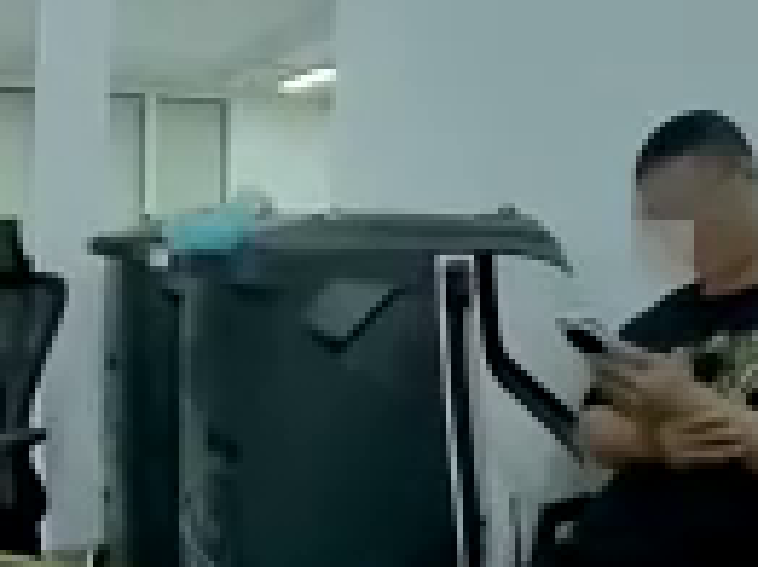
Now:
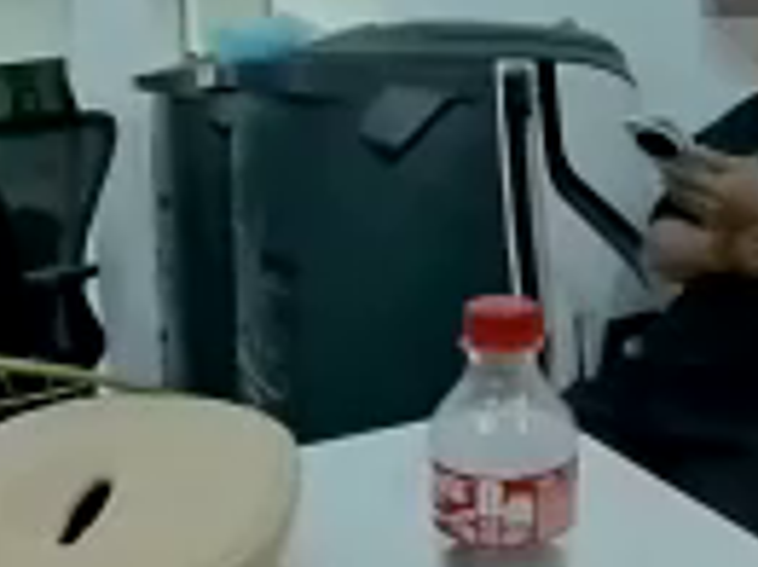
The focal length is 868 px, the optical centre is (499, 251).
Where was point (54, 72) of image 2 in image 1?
[9, 232]
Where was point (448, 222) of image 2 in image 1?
[387, 409]
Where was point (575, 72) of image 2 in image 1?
[513, 263]
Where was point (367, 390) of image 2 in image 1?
out of view
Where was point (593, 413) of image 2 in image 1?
out of view
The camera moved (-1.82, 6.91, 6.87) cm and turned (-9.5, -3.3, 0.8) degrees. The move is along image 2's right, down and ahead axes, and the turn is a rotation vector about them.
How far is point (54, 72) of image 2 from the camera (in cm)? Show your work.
In image 1: (9, 232)
Lens distortion: too large to triangulate
Estimated depth ≈ 200.3 cm
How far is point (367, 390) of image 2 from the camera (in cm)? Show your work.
In image 1: out of view, so can't triangulate
Estimated depth ≈ 132.9 cm
